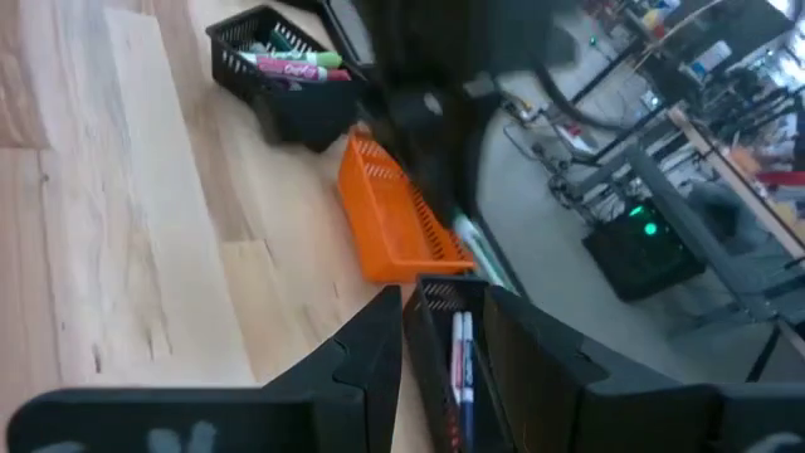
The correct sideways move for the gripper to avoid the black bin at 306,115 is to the right.
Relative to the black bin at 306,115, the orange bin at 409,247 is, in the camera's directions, 9.7 centimetres to the right, 12.6 centimetres down and 4.1 centimetres forward.
